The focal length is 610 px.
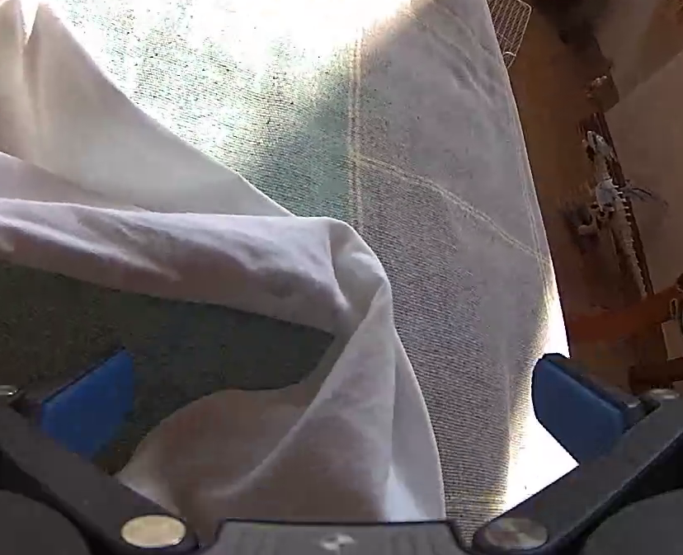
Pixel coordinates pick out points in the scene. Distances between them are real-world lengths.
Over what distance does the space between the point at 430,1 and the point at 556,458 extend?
0.322 metres

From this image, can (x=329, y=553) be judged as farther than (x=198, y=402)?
No

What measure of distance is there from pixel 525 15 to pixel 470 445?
853mm

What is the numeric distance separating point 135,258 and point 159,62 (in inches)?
5.20

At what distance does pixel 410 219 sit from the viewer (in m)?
0.296

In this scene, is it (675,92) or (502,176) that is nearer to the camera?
(502,176)

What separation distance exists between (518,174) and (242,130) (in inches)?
8.57

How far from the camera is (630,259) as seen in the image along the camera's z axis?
4.160 ft

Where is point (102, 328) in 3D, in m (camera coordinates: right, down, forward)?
(-0.076, 0.018, 0.187)

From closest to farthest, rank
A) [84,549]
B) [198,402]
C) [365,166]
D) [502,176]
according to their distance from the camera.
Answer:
[84,549]
[198,402]
[365,166]
[502,176]

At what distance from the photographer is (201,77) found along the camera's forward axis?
263 mm

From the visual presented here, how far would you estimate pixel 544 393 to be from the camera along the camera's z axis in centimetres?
12.4

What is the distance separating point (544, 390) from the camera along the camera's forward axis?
0.411 feet

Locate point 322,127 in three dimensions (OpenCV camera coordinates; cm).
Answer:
(-0.9, -7.2, 29.0)

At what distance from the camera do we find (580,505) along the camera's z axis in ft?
0.218

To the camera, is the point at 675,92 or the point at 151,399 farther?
the point at 675,92

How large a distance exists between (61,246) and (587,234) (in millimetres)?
1327

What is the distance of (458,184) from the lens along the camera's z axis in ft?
1.093

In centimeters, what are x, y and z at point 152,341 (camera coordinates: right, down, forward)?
(-6.1, 2.1, 19.1)

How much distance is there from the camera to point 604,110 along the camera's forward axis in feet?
5.236

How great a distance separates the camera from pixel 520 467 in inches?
11.15

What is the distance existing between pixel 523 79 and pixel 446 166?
132.5 cm

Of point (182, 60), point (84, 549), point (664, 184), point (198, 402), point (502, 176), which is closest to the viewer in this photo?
point (84, 549)
